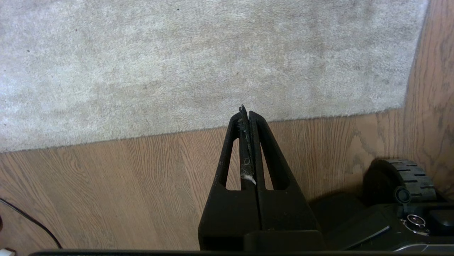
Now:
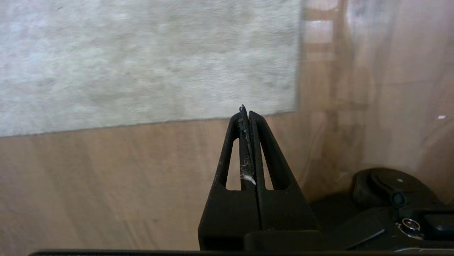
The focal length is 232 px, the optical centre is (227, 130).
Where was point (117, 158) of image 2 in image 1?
[212, 160]
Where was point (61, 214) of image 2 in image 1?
[144, 219]
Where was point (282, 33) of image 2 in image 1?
[404, 28]
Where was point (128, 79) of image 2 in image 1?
[238, 80]
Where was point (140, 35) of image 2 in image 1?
[257, 34]
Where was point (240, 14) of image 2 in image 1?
[364, 11]
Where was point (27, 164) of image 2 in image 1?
[117, 169]
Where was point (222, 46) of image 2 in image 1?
[341, 44]
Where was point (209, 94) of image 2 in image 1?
[319, 93]
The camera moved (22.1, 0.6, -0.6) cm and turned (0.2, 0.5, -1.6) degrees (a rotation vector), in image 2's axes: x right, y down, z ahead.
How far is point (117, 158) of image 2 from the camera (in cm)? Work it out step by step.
Same point in image 1: (212, 160)
Lens distortion: small
Corrected for the turn = (212, 160) rotated by (-0.2, -0.5, 1.6) degrees = (209, 160)
Parallax in x = 209 - 117 = 92 px
Pixels from centre = 209 - 227 = -18 px
Depth = (focal length * move right - pixels from centre * move ahead) / parallax = (232 * 22.1 - (-18) * (-0.6)) / 92 = (5127.2 - 10.8) / 92 = 5116.4 / 92 = 55.6 cm
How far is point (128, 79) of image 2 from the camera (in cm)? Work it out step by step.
Same point in image 1: (238, 80)
Lens distortion: small
Corrected for the turn = (238, 80) rotated by (-0.2, -0.5, 1.6) degrees = (237, 81)
Parallax in x = 237 - 128 = 109 px
Pixels from centre = 237 - 227 = 10 px
Depth = (focal length * move right - pixels from centre * move ahead) / parallax = (232 * 22.1 - 10 * (-0.6)) / 109 = (5127.2 - (-6)) / 109 = 5133.2 / 109 = 47.1 cm
